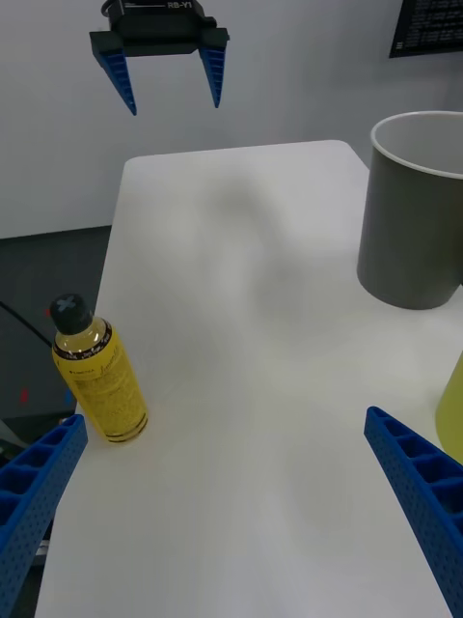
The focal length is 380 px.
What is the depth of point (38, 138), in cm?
168.4
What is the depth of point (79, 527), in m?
0.383
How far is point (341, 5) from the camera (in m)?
1.507
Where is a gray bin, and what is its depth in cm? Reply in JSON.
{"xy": [410, 232], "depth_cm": 48.6}
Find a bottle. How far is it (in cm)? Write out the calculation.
Pixel: (95, 381)
Edges: (66, 382), (125, 353)
Apparent size = √((125 − 66)² + (382 − 353)²) = 66 px
Actual size ≈ 6.1 cm
Distance from the camera = focal length × actual size ÷ apparent size = 380 × 6.1 ÷ 66 = 35.1 cm
